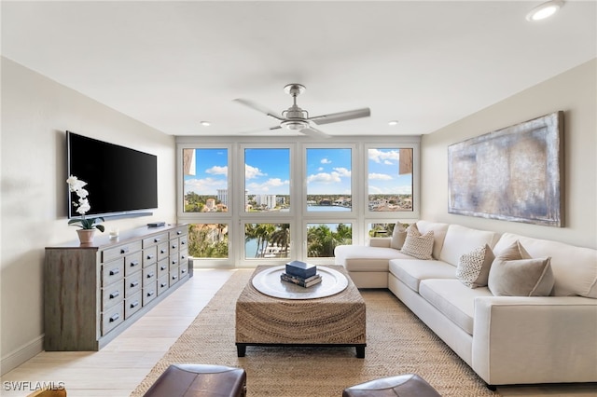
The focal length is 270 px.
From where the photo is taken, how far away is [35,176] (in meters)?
2.28

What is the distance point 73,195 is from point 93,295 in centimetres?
99

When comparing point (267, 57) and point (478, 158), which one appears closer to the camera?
point (267, 57)

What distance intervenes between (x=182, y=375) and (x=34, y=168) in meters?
2.21

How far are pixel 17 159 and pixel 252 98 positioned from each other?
2073 mm

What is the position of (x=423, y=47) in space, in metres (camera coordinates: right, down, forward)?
(0.91, -1.10, 1.93)

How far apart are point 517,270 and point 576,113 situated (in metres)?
1.47

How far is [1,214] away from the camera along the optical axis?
2.01 metres

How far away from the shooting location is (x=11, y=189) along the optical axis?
209cm

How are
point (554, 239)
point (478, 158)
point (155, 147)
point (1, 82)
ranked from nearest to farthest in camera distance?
point (1, 82) → point (554, 239) → point (478, 158) → point (155, 147)

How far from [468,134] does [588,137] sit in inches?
58.8

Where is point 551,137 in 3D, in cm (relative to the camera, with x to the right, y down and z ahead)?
(229, -55, 240)

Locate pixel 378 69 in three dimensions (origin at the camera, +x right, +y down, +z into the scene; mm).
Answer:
(685, -1109, 2285)

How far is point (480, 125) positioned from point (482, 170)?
1.95ft

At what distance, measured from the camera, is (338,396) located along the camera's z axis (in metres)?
1.77

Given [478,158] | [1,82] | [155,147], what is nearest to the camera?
[1,82]

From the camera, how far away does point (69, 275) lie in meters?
2.30

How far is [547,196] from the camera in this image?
2.45 meters

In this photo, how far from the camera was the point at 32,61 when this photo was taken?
2104 millimetres

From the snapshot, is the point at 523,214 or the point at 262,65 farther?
the point at 523,214

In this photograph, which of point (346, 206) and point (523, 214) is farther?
point (346, 206)

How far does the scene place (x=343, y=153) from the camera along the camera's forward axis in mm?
4926

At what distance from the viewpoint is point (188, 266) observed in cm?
422
